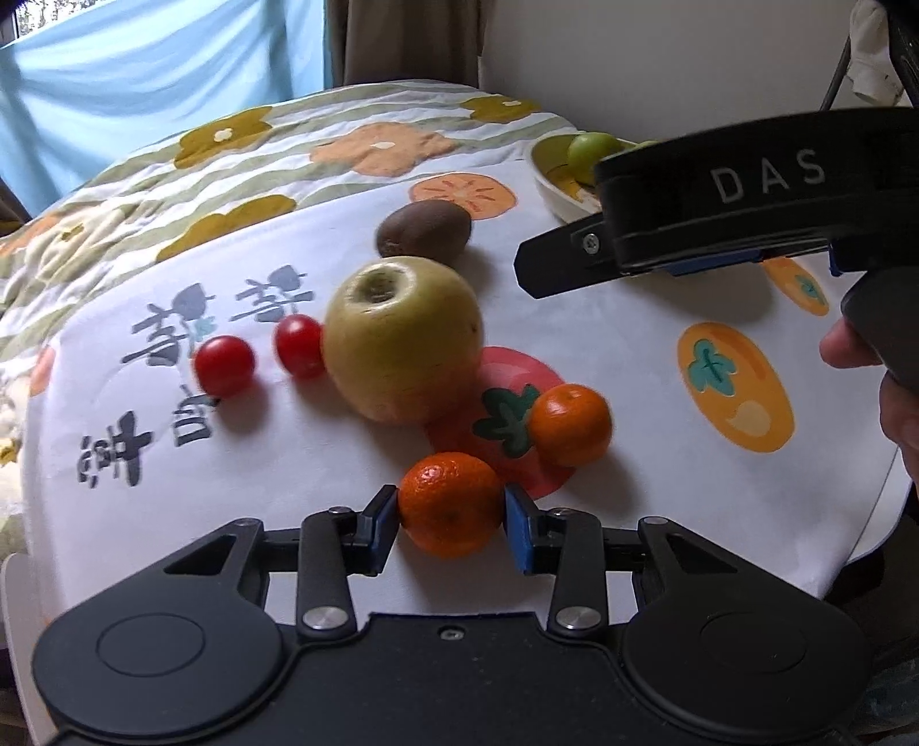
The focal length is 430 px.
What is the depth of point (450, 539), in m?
0.130
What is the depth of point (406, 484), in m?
0.136
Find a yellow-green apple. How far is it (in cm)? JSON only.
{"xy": [402, 339], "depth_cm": 15.9}
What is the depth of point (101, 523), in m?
0.153
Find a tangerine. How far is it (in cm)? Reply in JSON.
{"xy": [450, 504], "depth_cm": 12.8}
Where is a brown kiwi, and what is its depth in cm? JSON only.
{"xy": [425, 228], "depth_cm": 23.9}
